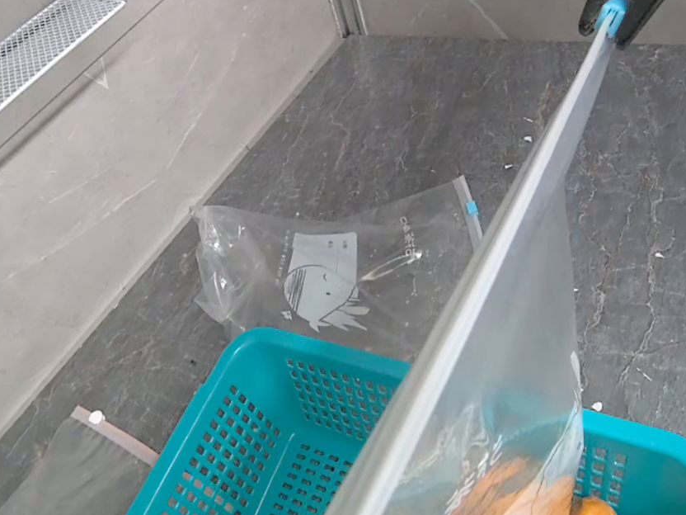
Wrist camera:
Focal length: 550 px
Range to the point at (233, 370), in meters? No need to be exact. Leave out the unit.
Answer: 0.46
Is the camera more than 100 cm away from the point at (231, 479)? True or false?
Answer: False
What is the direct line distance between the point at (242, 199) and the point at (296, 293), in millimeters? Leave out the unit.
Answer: 276
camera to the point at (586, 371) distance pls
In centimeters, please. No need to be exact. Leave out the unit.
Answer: 49
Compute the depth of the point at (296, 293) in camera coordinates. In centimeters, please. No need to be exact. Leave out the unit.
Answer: 53
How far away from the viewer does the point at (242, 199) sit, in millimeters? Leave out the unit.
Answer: 769
